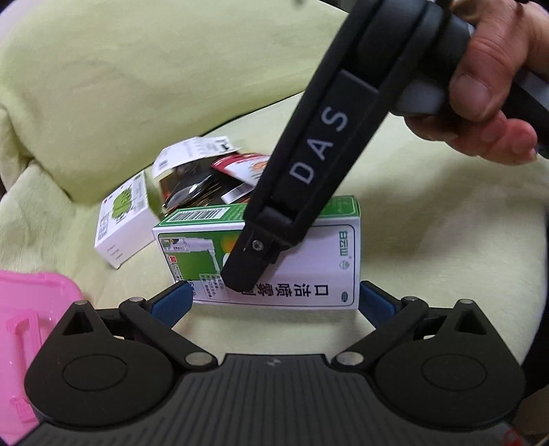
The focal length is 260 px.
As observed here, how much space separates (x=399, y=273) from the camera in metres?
0.16

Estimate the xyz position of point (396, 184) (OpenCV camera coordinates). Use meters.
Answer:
(0.111, -0.036, 0.219)

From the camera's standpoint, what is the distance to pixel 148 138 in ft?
1.31

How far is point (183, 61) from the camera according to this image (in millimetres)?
353

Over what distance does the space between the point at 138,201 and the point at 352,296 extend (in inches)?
9.47

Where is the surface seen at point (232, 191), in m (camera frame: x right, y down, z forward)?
(-0.043, -0.032, 0.252)

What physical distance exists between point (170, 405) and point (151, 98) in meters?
0.45

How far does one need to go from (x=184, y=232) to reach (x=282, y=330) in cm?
9.0

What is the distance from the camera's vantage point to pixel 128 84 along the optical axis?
33.0cm

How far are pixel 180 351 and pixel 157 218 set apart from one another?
0.721ft

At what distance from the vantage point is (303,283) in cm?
12.0

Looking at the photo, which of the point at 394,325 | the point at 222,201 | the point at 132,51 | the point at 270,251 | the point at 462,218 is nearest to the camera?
the point at 394,325

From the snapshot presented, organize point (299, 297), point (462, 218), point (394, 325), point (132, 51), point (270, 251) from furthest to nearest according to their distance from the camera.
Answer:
point (132, 51), point (462, 218), point (299, 297), point (270, 251), point (394, 325)

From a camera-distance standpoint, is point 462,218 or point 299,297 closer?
point 299,297

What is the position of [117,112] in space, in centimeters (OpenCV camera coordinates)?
(-26.9, -18.7, 34.6)

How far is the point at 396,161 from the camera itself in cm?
24.1

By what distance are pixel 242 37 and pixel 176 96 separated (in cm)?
16.2

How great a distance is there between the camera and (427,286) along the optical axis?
0.15m

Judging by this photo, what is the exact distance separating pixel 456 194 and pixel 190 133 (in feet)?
1.40

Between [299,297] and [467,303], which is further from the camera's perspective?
[299,297]

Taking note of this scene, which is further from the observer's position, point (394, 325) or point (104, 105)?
point (104, 105)

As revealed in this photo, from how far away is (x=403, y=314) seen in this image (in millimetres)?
79

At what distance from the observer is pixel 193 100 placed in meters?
0.40
